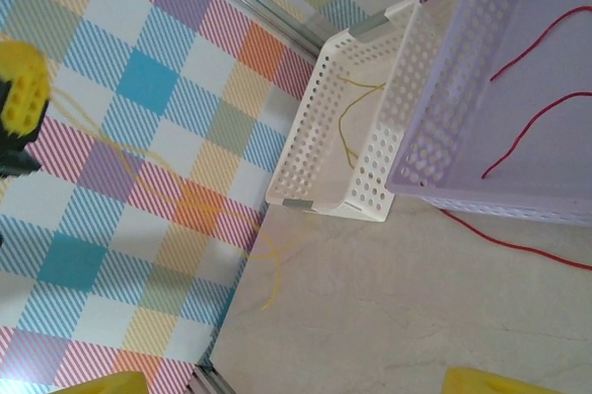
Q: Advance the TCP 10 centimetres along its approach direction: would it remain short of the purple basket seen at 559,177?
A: yep
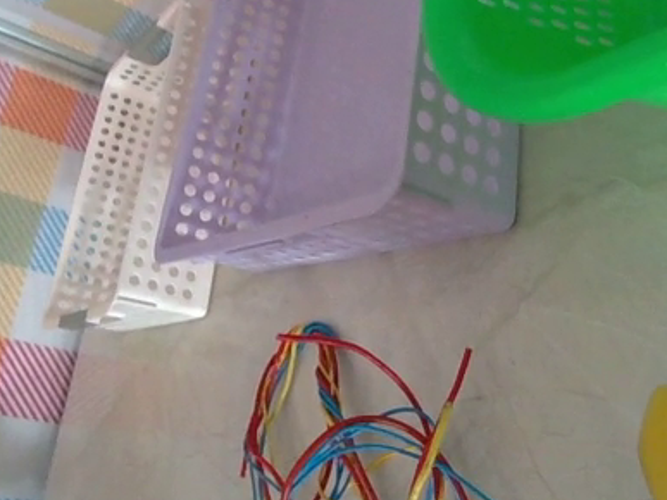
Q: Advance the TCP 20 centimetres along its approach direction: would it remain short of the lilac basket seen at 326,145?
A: yep
